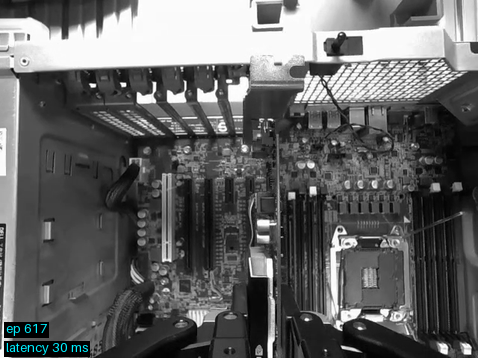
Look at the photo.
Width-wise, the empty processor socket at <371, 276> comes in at 50 millimetres.
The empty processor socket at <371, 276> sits 286 millimetres from the camera.
